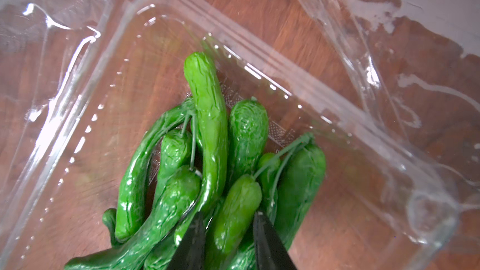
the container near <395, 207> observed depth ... 0.11 m
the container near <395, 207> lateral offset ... right: 0.09 m
